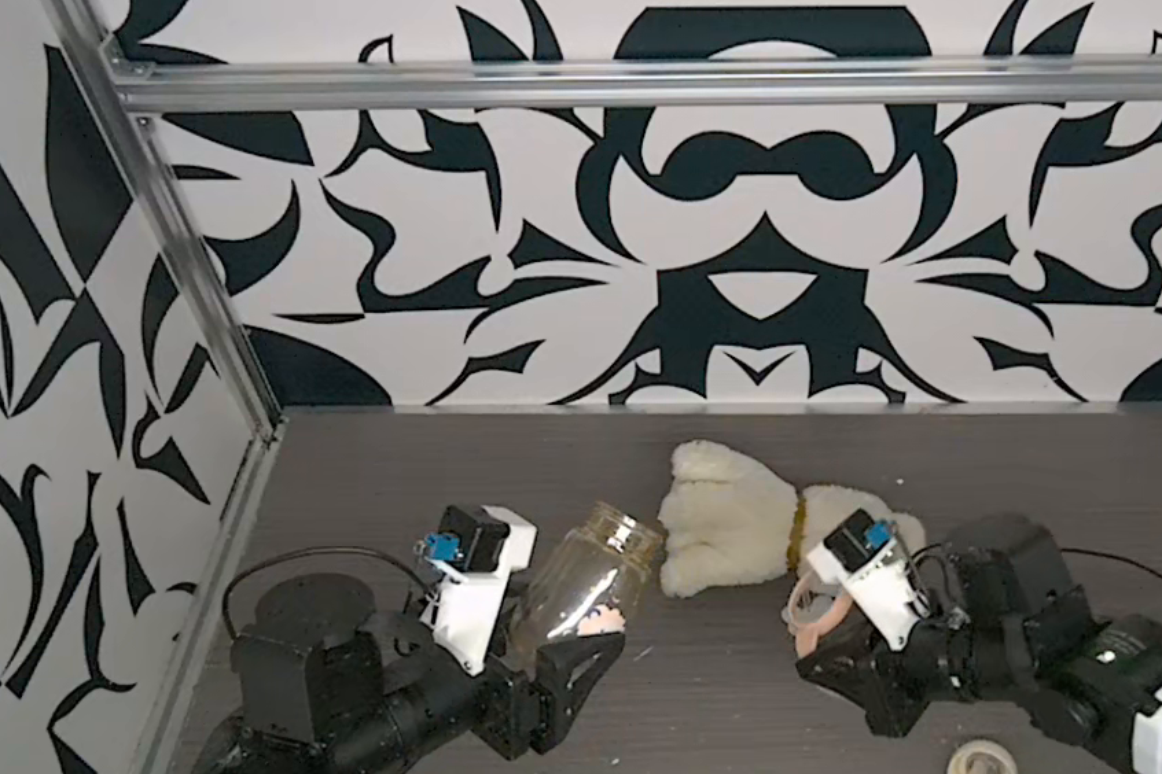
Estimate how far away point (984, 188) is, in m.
1.059
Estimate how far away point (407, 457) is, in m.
1.254
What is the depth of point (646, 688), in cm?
100.8
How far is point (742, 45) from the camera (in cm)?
93.9
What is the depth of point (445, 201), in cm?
105.1
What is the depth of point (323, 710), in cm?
51.4
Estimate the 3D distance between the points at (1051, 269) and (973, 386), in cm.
16.6
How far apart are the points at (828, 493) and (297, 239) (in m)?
0.616
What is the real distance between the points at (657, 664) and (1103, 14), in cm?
71.8
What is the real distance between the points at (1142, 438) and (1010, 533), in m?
0.712
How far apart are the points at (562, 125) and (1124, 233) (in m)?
0.592
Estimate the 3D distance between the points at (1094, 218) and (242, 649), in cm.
93.7
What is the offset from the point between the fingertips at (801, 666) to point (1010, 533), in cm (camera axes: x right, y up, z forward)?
11.2, 10.4, -16.5
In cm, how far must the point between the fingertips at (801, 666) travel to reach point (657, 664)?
26.2
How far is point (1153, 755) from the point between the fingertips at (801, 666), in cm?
28.8
